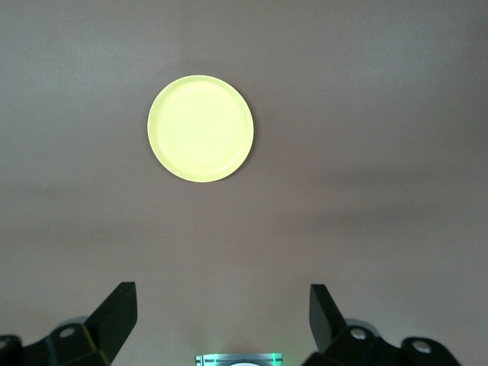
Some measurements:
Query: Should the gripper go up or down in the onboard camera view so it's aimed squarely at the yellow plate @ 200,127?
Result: up
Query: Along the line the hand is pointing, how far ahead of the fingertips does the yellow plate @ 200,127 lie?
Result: approx. 0.379 m
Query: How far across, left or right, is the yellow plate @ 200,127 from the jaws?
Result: left 0.066 m
